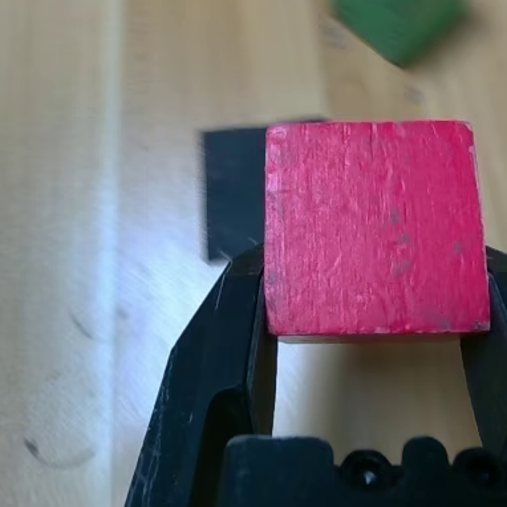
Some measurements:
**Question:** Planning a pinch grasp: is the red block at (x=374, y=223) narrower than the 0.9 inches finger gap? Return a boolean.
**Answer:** false

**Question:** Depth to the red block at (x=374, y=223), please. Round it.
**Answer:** ~0.10 metres

